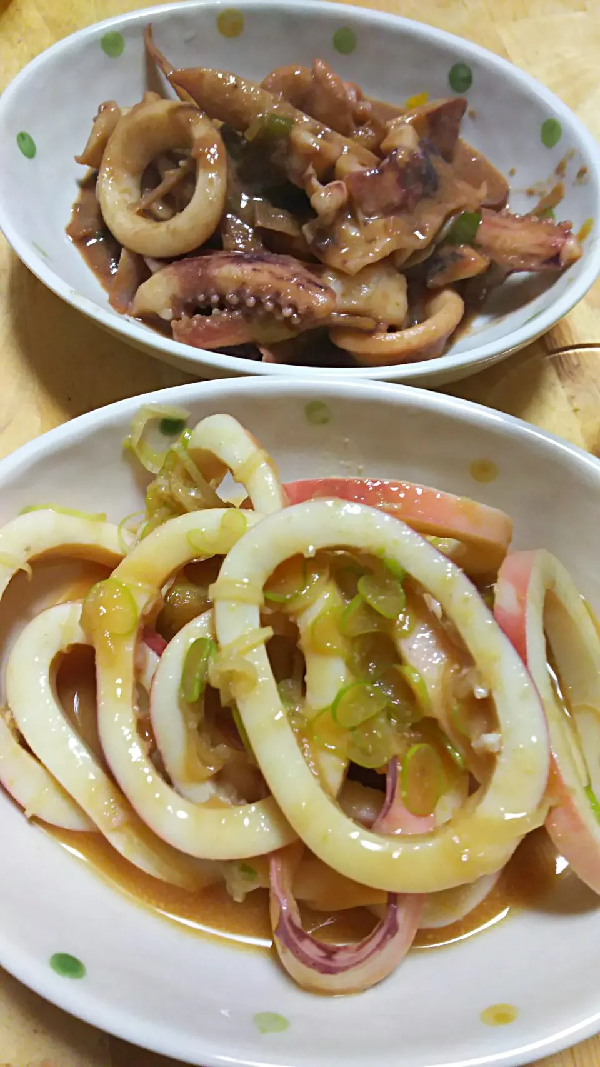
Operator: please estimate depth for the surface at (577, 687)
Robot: Along the camera's viewing axis, the surface at (577, 687) is 20.8 cm out.
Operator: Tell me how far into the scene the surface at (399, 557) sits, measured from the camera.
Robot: The z-distance from the camera to the surface at (399, 557) is 18.4 cm.
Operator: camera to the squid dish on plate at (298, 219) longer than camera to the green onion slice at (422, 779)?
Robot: yes
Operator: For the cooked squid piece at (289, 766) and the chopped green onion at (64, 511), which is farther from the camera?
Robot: Measured from the camera, the farther of the cooked squid piece at (289, 766) and the chopped green onion at (64, 511) is the chopped green onion.
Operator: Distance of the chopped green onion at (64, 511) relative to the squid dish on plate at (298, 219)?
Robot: The squid dish on plate at (298, 219) and the chopped green onion at (64, 511) are 11.0 cm apart.
